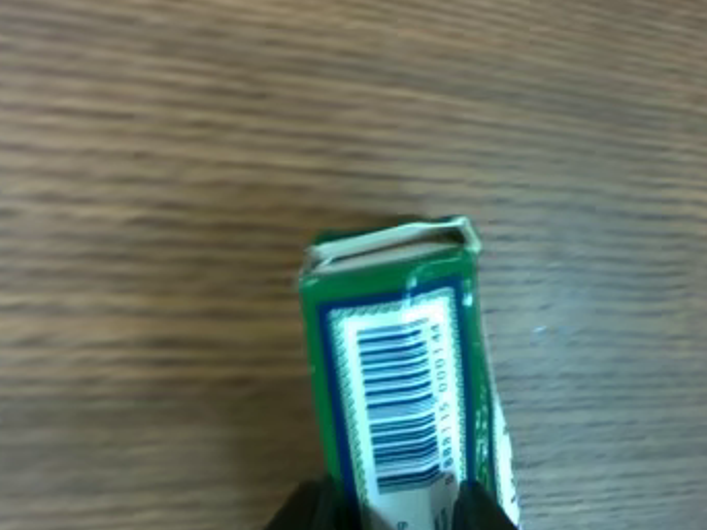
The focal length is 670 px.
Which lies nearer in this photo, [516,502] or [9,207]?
[9,207]

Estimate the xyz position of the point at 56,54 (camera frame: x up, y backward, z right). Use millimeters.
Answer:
(32, -103, -44)

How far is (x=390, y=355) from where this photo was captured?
0.277 feet

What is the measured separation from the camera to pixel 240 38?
0.11 m

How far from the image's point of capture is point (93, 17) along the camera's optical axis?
104 mm

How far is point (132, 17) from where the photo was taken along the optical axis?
0.11 m

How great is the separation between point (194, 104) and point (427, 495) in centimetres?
7.0

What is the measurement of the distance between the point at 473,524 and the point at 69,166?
0.08 meters

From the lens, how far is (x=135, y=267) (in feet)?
0.36

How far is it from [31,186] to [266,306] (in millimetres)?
41

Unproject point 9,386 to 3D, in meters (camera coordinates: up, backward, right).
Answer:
(-0.018, -0.104, -0.052)

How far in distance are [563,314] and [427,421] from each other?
0.200 feet

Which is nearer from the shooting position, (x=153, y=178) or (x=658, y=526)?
(x=153, y=178)

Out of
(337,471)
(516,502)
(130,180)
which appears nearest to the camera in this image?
(337,471)

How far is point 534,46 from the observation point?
129 mm

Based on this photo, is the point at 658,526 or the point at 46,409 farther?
the point at 658,526

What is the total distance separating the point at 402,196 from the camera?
123 millimetres

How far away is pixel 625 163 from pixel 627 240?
1.6 cm

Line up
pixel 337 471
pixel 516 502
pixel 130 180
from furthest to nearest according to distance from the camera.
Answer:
pixel 516 502 > pixel 130 180 > pixel 337 471

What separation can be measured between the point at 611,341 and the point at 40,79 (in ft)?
0.39

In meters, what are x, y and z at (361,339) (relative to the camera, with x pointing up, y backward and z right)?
(-0.009, -0.084, 0.001)

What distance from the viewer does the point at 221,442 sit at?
0.12 m

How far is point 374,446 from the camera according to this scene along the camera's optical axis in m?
0.09
